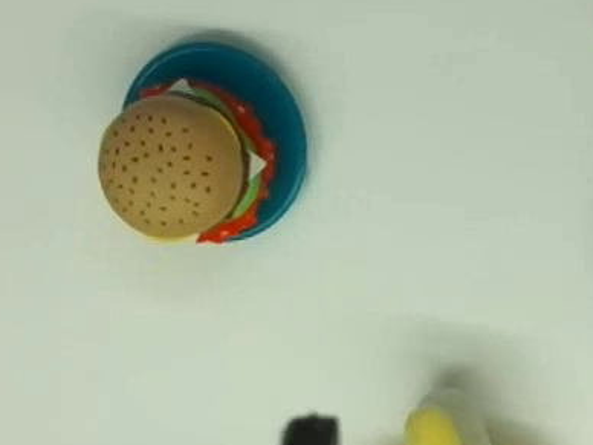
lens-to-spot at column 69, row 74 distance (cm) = 60.7
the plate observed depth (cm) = 56.2
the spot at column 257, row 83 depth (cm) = 56.1
